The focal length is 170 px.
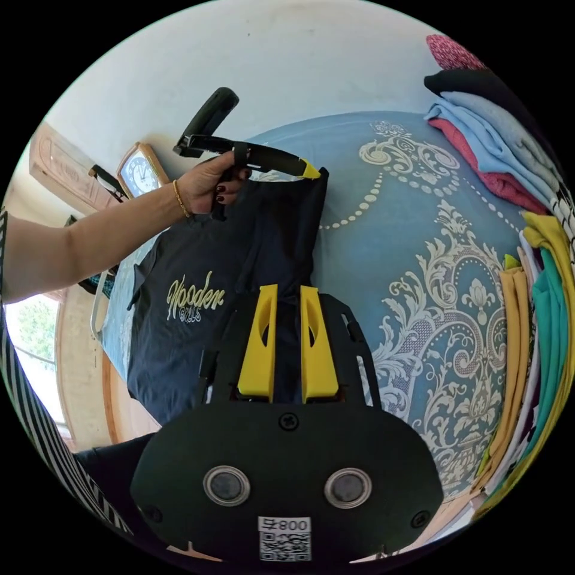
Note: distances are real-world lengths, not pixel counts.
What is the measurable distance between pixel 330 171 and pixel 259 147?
0.18 meters

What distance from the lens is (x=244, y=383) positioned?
2.39 inches

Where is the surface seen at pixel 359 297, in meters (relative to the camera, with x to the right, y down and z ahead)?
(0.092, 0.006, 0.208)

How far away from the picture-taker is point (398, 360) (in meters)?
0.17

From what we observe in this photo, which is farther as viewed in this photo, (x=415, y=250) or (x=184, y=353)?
(x=184, y=353)

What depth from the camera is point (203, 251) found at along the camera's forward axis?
0.35 metres

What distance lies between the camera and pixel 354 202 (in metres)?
0.25

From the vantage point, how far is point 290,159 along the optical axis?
195mm

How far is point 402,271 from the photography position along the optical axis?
19.3 centimetres

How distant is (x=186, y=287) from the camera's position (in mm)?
341

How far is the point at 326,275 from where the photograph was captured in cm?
23.4

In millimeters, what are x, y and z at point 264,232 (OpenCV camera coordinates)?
(-43, -105, 277)

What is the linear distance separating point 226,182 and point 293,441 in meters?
0.28

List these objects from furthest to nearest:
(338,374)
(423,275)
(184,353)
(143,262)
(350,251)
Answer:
(143,262)
(184,353)
(350,251)
(423,275)
(338,374)

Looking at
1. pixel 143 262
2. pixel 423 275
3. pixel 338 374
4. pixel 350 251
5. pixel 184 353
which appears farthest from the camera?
pixel 143 262

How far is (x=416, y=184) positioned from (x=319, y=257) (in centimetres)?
24.1

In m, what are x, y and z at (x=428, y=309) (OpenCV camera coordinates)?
(0.175, 0.021, 0.167)

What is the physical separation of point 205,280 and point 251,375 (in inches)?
12.23

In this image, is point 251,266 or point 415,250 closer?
point 415,250

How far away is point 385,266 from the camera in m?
0.20

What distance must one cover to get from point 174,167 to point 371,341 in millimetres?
1121

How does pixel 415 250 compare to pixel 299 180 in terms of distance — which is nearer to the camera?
pixel 415 250

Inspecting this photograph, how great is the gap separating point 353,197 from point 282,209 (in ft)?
0.42
